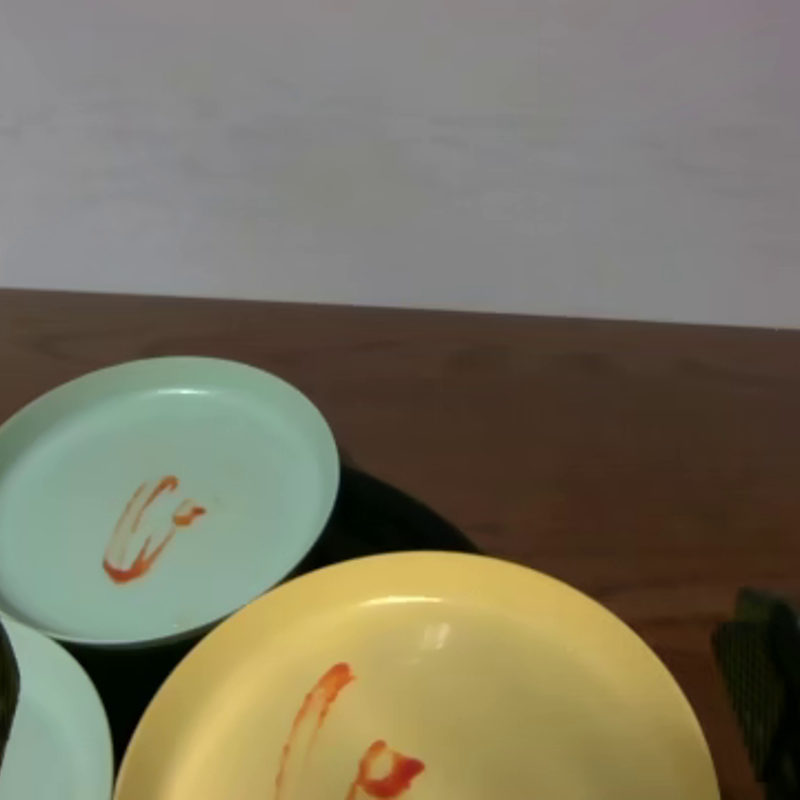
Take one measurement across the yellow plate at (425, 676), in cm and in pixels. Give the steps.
Real size ≈ 17.9 cm
Edge pixels: (172, 676), (670, 676)
Apparent size = 670 − 172 = 498 px
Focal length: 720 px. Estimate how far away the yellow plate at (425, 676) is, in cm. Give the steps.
Distance from the camera = focal length × real size ÷ apparent size = 720 × 17.9 ÷ 498 = 25.9 cm
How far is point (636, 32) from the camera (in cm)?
49.5
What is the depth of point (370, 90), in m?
0.53
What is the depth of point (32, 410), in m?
0.39
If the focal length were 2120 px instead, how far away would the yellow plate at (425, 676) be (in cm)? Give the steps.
Distance from the camera = focal length × real size ÷ apparent size = 2120 × 17.9 ÷ 498 = 76.2 cm
